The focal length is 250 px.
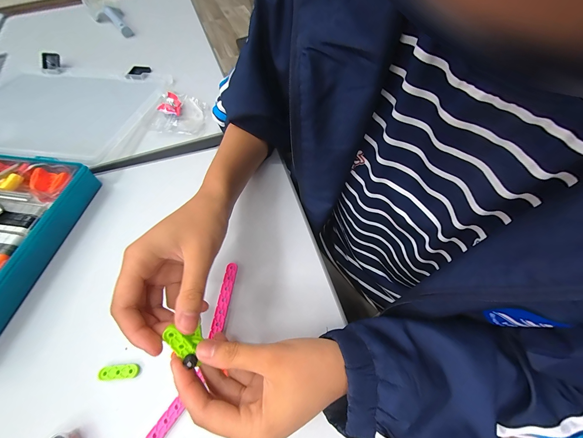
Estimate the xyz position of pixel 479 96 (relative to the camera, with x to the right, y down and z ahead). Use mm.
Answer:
(111, -72, 149)

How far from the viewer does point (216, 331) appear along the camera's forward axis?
265 millimetres

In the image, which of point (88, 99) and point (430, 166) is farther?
point (88, 99)

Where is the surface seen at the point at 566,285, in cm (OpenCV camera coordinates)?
(13.9, 3.4, 12.7)

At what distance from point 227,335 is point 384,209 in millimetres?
210

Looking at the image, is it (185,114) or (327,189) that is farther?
(185,114)

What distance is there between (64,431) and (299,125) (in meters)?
0.344

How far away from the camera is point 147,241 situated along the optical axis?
8.02 inches

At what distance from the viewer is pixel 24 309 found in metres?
0.286

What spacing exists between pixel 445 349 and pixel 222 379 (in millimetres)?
199

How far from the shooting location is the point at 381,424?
191mm

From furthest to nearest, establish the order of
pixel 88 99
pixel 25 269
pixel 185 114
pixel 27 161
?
pixel 88 99 > pixel 185 114 > pixel 27 161 > pixel 25 269

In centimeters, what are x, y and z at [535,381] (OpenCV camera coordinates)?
(22.0, 14.6, 22.7)

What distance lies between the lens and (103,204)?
1.176 feet

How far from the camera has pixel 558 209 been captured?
0.131 meters

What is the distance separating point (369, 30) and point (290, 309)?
0.258 metres

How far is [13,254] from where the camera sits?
278mm

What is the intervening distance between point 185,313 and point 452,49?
0.251 metres

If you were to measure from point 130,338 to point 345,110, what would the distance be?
0.780ft

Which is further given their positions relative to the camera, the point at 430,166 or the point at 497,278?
the point at 430,166

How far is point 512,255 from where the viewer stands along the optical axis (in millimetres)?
143

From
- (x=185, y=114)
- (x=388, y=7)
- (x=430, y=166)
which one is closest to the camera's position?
(x=388, y=7)

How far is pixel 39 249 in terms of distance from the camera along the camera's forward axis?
29.9 centimetres
